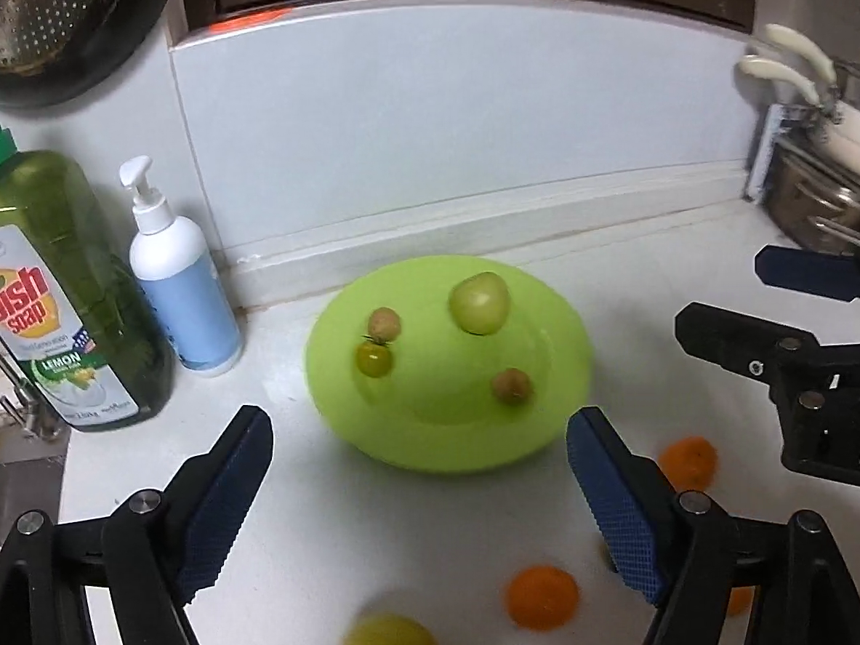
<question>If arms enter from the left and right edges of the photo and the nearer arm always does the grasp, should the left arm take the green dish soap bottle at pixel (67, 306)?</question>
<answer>Yes</answer>
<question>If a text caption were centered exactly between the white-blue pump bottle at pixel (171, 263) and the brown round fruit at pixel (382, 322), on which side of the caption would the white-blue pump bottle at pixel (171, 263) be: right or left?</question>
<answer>Left</answer>
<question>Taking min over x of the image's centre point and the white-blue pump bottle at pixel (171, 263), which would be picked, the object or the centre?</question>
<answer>The object</answer>
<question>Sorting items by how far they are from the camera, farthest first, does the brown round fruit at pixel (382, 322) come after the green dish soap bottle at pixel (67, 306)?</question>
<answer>No</answer>
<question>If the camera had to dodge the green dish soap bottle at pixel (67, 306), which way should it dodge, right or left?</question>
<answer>Right</answer>
